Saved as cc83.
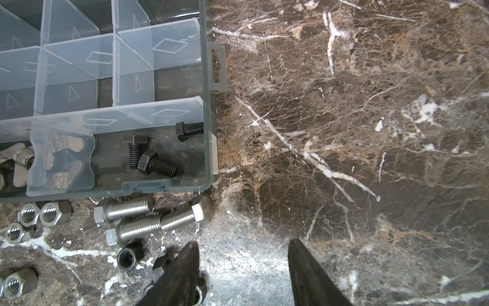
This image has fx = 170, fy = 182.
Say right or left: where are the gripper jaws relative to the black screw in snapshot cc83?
right
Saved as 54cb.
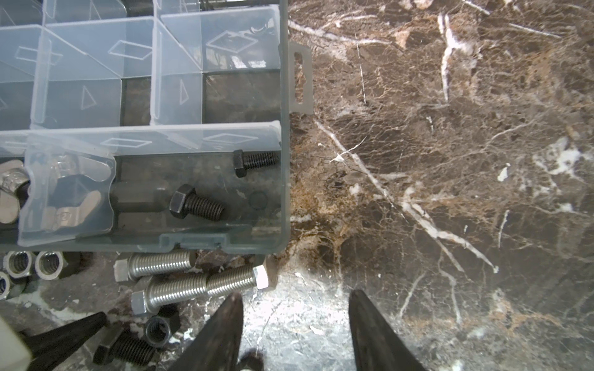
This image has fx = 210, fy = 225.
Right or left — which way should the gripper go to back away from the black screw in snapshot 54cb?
right
